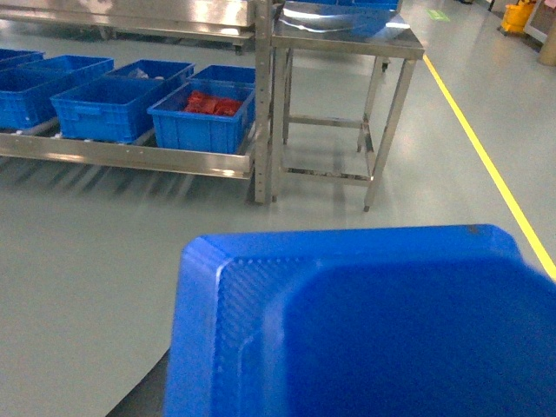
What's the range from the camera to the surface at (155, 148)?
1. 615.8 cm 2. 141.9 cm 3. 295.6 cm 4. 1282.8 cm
2.
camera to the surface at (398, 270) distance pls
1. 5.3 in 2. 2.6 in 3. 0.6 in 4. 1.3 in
2.
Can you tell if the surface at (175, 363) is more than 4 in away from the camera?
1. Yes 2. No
2.
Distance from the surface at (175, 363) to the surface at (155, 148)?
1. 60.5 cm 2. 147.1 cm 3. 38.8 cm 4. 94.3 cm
2.
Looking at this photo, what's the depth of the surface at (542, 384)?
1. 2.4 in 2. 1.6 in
1.
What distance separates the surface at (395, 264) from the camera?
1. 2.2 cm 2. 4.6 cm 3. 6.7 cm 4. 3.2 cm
3.
